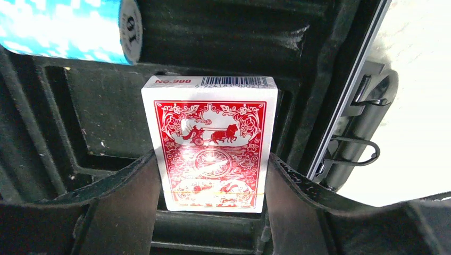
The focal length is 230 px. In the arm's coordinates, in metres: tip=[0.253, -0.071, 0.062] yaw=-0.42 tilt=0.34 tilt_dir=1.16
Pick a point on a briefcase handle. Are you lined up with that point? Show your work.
Briefcase handle: at (356, 143)
Spot straight below the gripper: (215, 155)
Offset right in the picture: about 0.113 m
Offset up in the picture: about -0.013 m (measured parallel to the ground, though from here the point appears above the landing spot)
Picture right, in the arm's axes = (cos(yaw), sin(yaw)) = (cos(-0.42), sin(-0.42)) = (0.913, -0.408)
Picture up, in the arm's axes = (-sin(yaw), cos(yaw)) = (0.408, 0.913)
Move = offset right * picture right + offset up * picture up = 0.113 * (0.913, -0.408) + (-0.013) * (0.408, 0.913) = (0.098, -0.058) m
Target = tip + move = (0.253, -0.071) + (0.098, -0.058) = (0.351, -0.129) m
Length of the move = sqrt(0.098^2 + (-0.058)^2) = 0.114 m
Lined up (within 0.02 m)? 0.114 >= 0.02, so no
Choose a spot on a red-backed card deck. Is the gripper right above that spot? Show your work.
Red-backed card deck: at (210, 149)
Spot straight below the gripper: (215, 155)
Offset right in the picture: about -0.001 m
Offset up in the picture: about 0.018 m
Picture right, in the arm's axes = (cos(yaw), sin(yaw)) = (cos(-0.42), sin(-0.42)) = (0.913, -0.408)
Picture up, in the arm's axes = (-sin(yaw), cos(yaw)) = (0.408, 0.913)
Move = offset right * picture right + offset up * picture up = -0.001 * (0.913, -0.408) + 0.018 * (0.408, 0.913) = (0.006, 0.017) m
Target = tip + move = (0.253, -0.071) + (0.006, 0.017) = (0.259, -0.054) m
Length of the move = sqrt(0.006^2 + 0.017^2) = 0.018 m
Lined up (within 0.02 m)? 0.018 < 0.02, so yes
